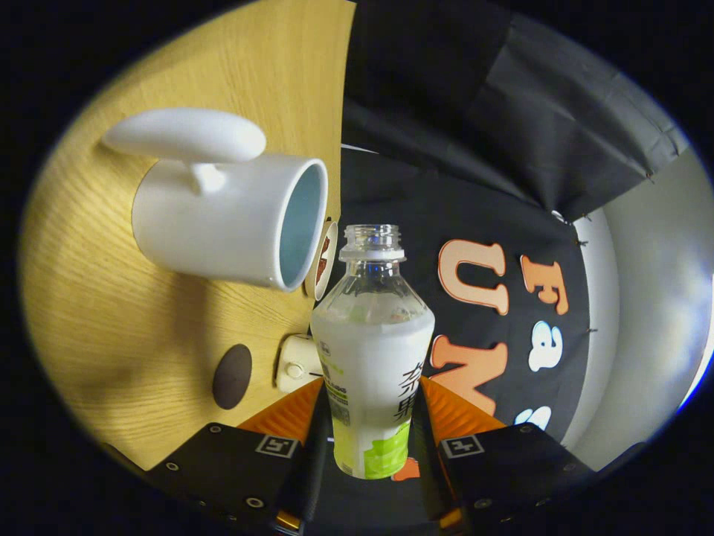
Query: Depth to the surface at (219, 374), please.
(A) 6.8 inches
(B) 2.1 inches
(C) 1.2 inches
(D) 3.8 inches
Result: A
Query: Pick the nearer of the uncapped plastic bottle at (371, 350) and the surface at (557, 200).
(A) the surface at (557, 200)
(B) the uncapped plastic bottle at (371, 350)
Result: B
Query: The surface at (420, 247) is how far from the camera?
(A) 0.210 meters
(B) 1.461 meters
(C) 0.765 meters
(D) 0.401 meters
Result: C
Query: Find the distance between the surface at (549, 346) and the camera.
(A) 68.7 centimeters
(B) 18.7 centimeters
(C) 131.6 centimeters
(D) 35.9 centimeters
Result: A
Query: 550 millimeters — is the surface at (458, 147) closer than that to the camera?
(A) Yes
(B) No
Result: B
